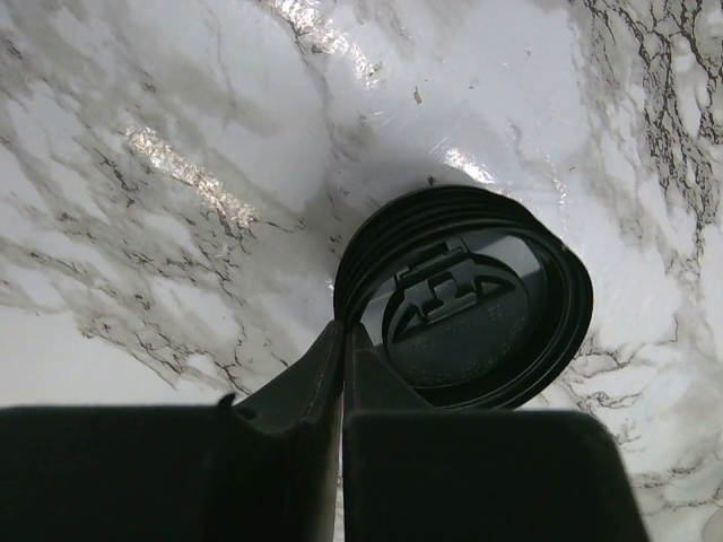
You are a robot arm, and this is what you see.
How far off is the lid at x=475, y=305 from whoever took this picture in centimetres? Tell me briefly.
It's roughly 17.2 cm from the lens.
How far off is the surface at x=588, y=259 from whoever took this picture in centimetres? Tell me briefly.
It's roughly 20.4 cm from the lens.
How far off is the surface at x=576, y=379 from whoever took this picture in centimetres? Tell me briefly.
It's roughly 23.1 cm from the lens.
How far off is the surface at x=308, y=143 from whoever took this picture in centimetres? Tell me briefly.
It's roughly 17.2 cm from the lens.
How far off is the surface at x=588, y=383 from whoever took this picture in centimetres? Tell me briefly.
It's roughly 23.3 cm from the lens.
